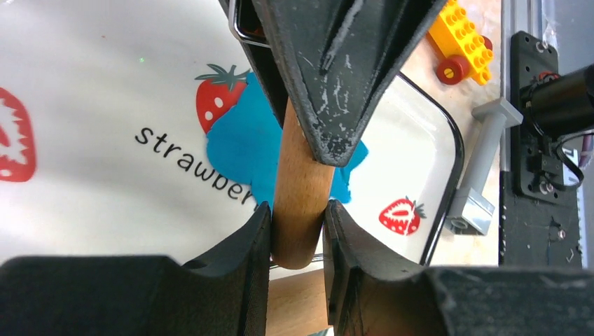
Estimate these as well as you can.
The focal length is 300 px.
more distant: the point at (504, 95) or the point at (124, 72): point at (504, 95)
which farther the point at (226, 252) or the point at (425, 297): point at (226, 252)
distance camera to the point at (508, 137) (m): 0.327
